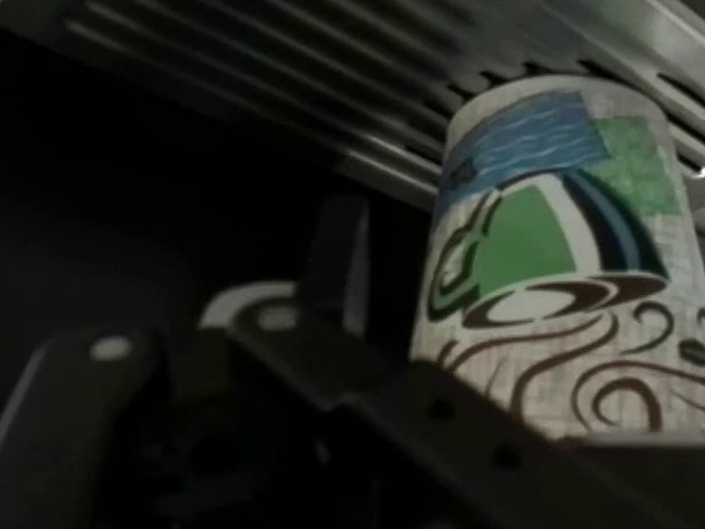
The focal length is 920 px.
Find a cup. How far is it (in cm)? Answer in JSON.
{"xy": [565, 244], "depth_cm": 20.3}
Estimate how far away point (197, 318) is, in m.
0.228
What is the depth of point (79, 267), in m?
0.213
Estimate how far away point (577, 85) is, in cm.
22.3
